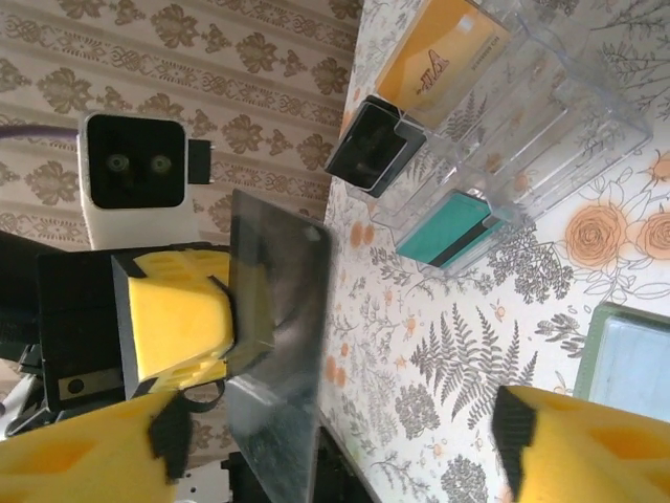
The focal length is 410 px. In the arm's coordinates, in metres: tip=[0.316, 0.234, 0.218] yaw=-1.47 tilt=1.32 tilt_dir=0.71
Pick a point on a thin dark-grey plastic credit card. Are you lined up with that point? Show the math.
Thin dark-grey plastic credit card: at (273, 304)
Spot straight below the gripper: (343, 407)
Gap right in the picture ≈ -0.007 m
Gap up in the picture ≈ 0.025 m
Picture right, in the arm's axes = (cos(yaw), sin(yaw)) = (cos(-1.47), sin(-1.47)) = (0.101, -0.995)
Picture up, in the arm's axes = (-sin(yaw), cos(yaw)) = (0.995, 0.101)
Move = gap right * picture right + gap up * picture up = -0.007 * (0.101, -0.995) + 0.025 * (0.995, 0.101) = (0.024, 0.009) m
New position = tip + move = (0.316, 0.234) + (0.024, 0.009) = (0.340, 0.243) m
Length of the move = sqrt(0.024^2 + 0.009^2) = 0.026 m
Lined up (within 0.02 m)? 0.026 >= 0.02, so no
